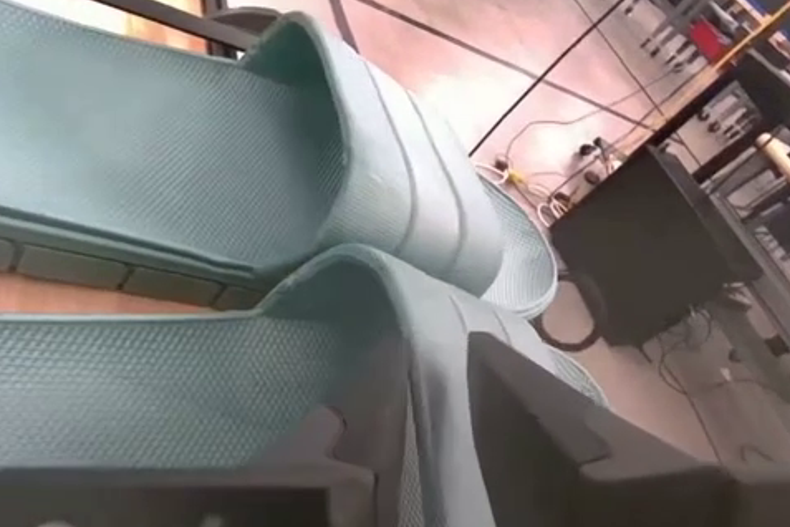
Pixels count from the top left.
Input: If the teal slide at (95, 159) were knocked straight sideways toward the closer of the photo's left and right edges, which edge would it head for, left or right?
Output: left
Input: Should a hand pushing the grey slide at (4, 391) toward the gripper rest on its right side, camera's view?
Output: no
